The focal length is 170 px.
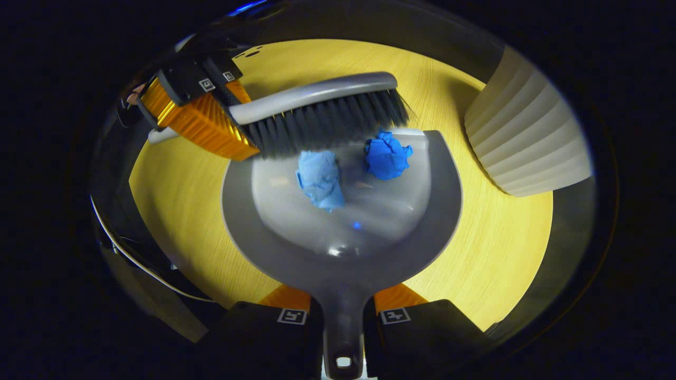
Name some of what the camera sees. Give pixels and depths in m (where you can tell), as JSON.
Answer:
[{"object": "grey dustpan", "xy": [344, 233], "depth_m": 0.155}, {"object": "ribbed white bin", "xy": [528, 148]}]

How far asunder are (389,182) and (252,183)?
0.451 ft

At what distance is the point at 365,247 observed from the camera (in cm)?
15.0

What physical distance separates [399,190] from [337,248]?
87mm

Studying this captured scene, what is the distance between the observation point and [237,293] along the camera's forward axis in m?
0.151

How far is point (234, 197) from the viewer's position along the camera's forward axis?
131mm

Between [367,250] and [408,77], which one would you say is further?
[408,77]

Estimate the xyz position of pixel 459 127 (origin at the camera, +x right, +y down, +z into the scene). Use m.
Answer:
(0.187, -0.117, 0.195)

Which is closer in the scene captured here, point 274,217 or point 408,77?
point 274,217

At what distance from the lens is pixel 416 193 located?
0.522ft

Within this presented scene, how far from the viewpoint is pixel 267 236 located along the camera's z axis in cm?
14.3

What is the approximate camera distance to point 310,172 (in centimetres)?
15.2

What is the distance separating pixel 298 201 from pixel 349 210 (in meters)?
0.051

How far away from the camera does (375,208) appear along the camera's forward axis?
0.160 meters

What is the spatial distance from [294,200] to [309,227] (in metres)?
0.033

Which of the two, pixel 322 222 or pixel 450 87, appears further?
pixel 450 87

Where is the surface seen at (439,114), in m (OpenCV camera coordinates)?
(0.155, -0.139, 0.200)

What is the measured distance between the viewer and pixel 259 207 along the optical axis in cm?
15.5
